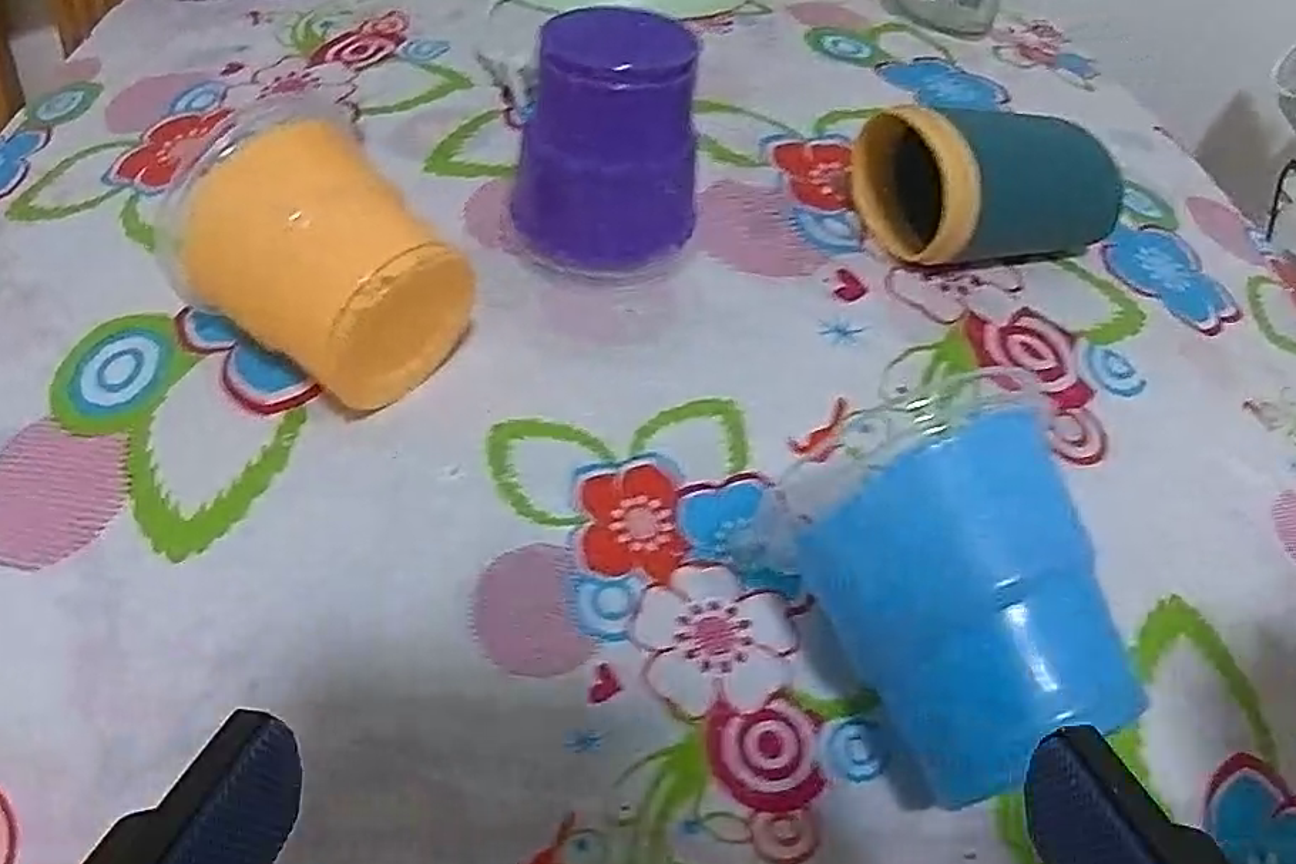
Image-space vertical direction needed to move the blue cup at (959, 597) onto the teal cup at (989, 184): up or down?
=> Up.
In image coordinates, is the blue cup at (959, 597) located right or left of the purple cup at (604, 141)?
=> Right.
right or left: where does the orange cup at (318, 258) have to go to get to the purple cup at (604, 141)?
=> Right.
